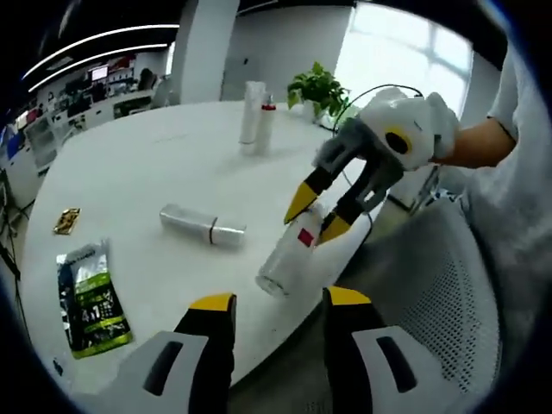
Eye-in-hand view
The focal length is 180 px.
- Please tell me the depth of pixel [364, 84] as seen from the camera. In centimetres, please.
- 176.7 centimetres
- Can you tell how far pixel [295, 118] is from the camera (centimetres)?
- 96.0 centimetres
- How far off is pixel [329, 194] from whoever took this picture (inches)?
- 15.0 inches
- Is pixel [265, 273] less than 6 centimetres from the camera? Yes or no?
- no
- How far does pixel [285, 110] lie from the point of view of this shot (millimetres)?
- 1126 millimetres
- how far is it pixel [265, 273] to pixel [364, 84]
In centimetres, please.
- 253.9 centimetres
